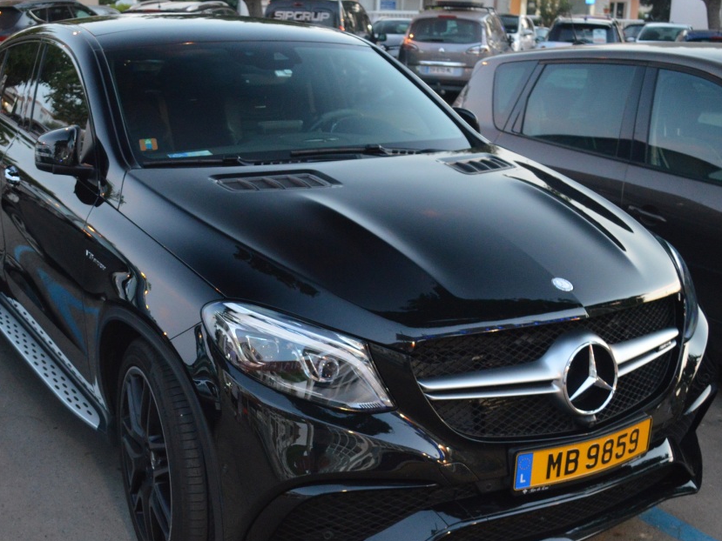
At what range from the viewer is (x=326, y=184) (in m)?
3.63

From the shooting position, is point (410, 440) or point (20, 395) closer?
point (410, 440)

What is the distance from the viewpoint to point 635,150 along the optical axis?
535cm

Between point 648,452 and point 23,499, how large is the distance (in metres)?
2.26

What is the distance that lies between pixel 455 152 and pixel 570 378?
1582 millimetres

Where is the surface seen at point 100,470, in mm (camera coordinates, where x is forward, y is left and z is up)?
(4086, 1043, -804)

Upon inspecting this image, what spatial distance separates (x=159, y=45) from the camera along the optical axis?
169 inches

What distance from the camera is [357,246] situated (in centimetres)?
315

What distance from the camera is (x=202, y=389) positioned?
2860 millimetres

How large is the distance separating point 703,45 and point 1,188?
148 inches

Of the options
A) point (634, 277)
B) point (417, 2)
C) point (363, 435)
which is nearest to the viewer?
point (363, 435)

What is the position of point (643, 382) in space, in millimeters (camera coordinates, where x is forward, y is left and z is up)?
(3200, -857, -342)

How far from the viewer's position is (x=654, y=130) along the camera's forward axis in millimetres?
5308

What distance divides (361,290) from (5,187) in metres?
2.29

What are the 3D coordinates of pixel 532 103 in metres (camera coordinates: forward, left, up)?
(6.09, -0.99, 0.96)

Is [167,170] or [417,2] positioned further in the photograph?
[417,2]

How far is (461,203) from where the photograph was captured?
11.6 feet

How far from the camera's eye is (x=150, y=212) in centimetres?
340

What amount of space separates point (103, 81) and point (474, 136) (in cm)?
160

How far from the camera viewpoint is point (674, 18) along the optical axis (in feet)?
192

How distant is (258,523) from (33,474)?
1.62 m

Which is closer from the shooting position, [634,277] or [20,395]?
[634,277]

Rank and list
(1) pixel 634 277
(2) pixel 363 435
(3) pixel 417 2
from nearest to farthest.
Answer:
(2) pixel 363 435 → (1) pixel 634 277 → (3) pixel 417 2
